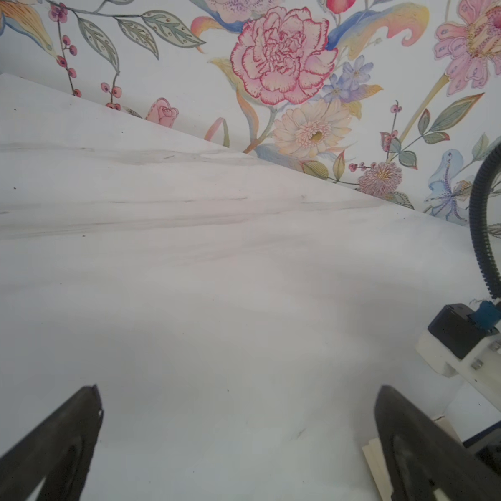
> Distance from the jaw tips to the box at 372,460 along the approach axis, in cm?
8.1 cm
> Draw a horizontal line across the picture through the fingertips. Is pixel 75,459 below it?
yes
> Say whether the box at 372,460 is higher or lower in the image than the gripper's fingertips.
lower
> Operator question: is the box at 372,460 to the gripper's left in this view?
no
